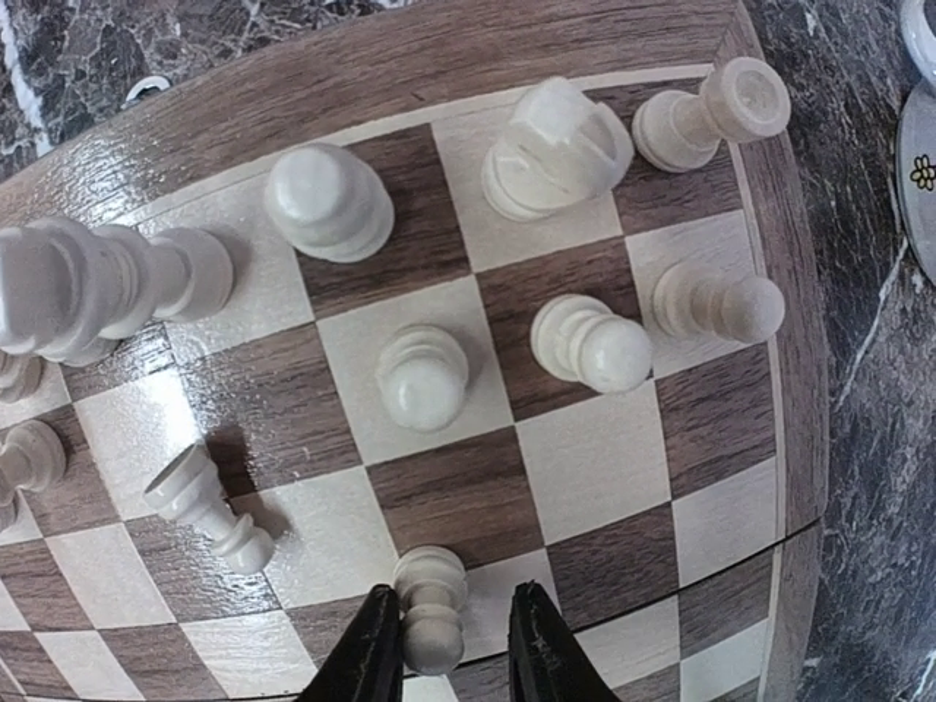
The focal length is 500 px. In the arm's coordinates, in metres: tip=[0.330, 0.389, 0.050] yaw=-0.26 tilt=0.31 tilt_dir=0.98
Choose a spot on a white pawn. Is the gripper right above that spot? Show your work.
White pawn: at (186, 493)
Spot straight below the gripper: (456, 607)
Error right in the picture ≈ -0.052 m
Error up in the picture ≈ 0.027 m
Picture right, in the arm's axes = (cos(yaw), sin(yaw)) = (cos(-0.26), sin(-0.26)) = (0.966, -0.257)
Picture up, in the arm's axes = (-sin(yaw), cos(yaw)) = (0.257, 0.966)
Move = error right * picture right + error up * picture up = -0.052 * (0.966, -0.257) + 0.027 * (0.257, 0.966) = (-0.043, 0.039) m
Goal = tip + move = (0.330, 0.389) + (-0.043, 0.039) = (0.287, 0.428) m
Distance to move = sqrt((-0.043)^2 + 0.039^2) = 0.058 m
Lined up (within 0.02 m)? 0.058 >= 0.02, so no
